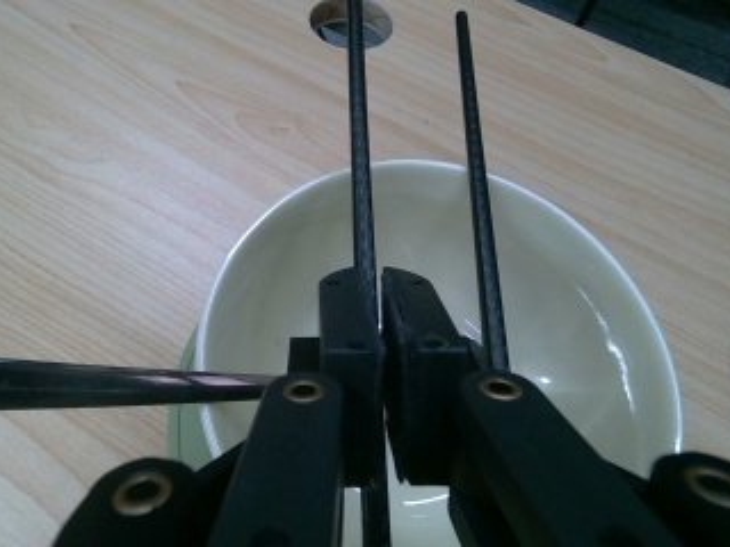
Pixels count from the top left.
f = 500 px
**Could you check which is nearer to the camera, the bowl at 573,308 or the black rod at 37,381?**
The black rod

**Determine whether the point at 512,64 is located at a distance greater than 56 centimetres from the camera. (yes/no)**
No

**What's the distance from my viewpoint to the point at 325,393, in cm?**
Approximately 6.8 centimetres

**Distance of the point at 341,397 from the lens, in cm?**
Approximately 6.8 centimetres

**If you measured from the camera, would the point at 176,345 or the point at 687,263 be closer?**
The point at 176,345

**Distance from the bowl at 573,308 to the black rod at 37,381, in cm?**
Approximately 14.3 centimetres

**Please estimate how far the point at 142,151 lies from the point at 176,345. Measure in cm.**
Approximately 10.0 centimetres

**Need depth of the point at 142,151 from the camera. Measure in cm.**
Approximately 22.7 centimetres

